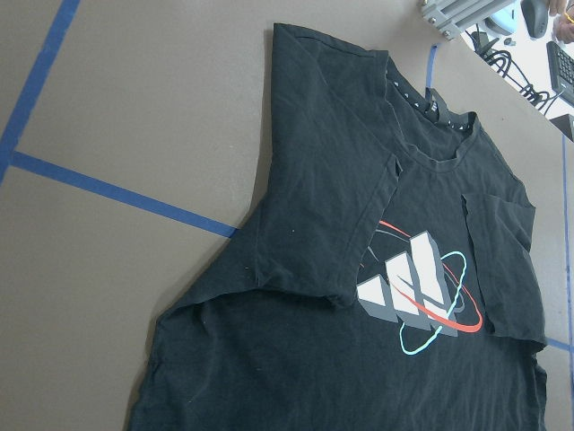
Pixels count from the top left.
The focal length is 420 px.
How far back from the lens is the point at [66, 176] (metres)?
Around 0.282 m
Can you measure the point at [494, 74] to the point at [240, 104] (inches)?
Around 19.3 in
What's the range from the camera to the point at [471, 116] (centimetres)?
Around 58.8 cm
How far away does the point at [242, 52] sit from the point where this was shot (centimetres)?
Around 38.7 cm
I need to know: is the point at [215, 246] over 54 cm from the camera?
No
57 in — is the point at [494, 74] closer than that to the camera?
Yes
